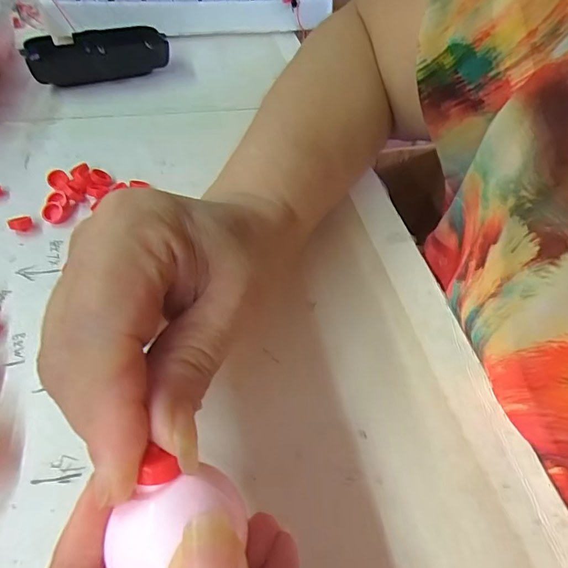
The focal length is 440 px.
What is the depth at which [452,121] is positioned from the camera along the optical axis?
25.2cm

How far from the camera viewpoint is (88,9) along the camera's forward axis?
40.3cm

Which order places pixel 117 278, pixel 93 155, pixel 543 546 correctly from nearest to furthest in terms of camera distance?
pixel 117 278, pixel 543 546, pixel 93 155

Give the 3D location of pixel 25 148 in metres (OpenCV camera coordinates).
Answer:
(-0.180, -0.094, 0.306)

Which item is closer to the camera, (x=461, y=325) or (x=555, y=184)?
(x=555, y=184)

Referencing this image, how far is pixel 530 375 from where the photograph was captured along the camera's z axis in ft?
0.59

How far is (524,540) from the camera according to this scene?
0.17m

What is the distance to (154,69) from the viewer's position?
15.23 inches

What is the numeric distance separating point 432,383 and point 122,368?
15.0 cm

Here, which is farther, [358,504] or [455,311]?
[455,311]

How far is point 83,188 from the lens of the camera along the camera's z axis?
0.912 ft

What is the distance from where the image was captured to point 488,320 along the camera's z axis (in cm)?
20.0

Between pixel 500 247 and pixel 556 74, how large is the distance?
7.2cm

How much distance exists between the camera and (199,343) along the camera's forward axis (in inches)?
5.06

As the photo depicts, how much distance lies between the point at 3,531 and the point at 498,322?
211mm

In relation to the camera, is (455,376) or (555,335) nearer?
(555,335)

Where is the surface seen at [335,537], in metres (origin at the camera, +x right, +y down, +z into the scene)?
(0.019, 0.094, 0.164)

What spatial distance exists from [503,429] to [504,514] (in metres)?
0.04

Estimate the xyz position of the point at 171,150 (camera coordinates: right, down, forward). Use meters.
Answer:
(-0.080, -0.095, 0.315)

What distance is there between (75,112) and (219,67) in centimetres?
14.7

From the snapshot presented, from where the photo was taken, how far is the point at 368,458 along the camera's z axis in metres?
0.18

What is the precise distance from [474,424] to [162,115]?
30.1cm

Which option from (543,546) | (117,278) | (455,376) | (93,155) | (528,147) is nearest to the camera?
(117,278)
